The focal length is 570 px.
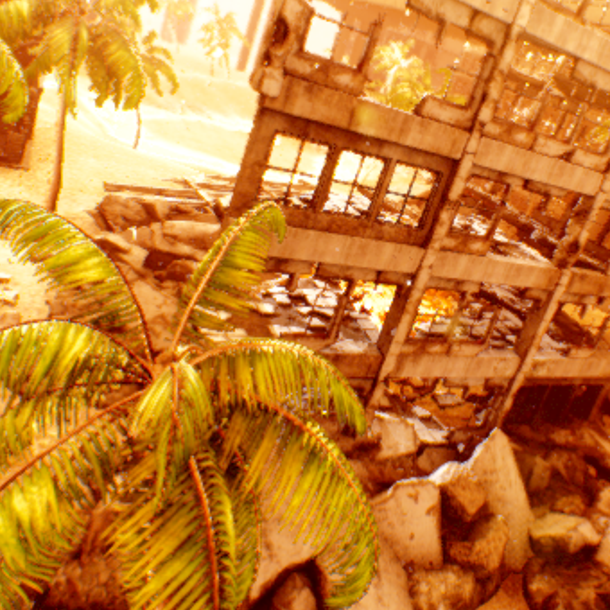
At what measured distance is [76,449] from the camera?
6320 millimetres

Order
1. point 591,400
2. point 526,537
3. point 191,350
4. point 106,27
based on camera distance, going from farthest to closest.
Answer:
point 106,27
point 591,400
point 526,537
point 191,350

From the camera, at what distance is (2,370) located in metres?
5.88

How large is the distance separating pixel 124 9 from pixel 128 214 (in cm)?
937

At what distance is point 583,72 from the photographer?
41.3 feet

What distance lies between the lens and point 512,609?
14.6m

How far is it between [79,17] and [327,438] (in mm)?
21729

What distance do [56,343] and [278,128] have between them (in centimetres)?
641

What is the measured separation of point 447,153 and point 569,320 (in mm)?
12110

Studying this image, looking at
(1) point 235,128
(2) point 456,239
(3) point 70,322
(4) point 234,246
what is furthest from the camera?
(1) point 235,128

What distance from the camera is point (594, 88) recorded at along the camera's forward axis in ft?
42.7

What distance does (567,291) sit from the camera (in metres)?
16.3

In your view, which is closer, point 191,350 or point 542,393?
point 191,350

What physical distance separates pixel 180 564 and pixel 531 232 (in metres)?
16.3

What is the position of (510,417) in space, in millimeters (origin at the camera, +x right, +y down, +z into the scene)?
(6963, 3665, 19254)

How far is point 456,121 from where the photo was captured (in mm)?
12161

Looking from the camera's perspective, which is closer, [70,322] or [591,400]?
[70,322]

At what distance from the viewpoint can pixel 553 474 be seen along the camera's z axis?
707 inches

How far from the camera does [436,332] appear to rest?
17.1m

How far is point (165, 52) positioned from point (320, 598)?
124ft

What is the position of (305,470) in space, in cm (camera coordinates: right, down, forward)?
(9, 187, 729)

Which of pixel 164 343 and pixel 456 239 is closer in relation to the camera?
pixel 456 239

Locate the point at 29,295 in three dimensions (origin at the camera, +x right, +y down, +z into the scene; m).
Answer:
(-8.45, -0.57, 20.10)
